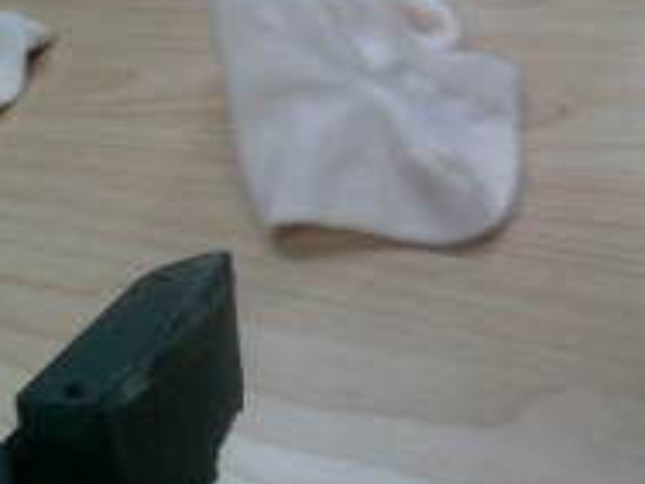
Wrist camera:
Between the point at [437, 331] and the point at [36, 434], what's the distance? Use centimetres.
13.0
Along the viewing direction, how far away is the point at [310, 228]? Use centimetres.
22.4
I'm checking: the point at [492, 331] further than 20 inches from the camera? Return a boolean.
False
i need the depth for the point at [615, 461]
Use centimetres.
15.4
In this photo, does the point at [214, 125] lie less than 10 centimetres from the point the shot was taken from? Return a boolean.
False
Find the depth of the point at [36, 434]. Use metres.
0.070
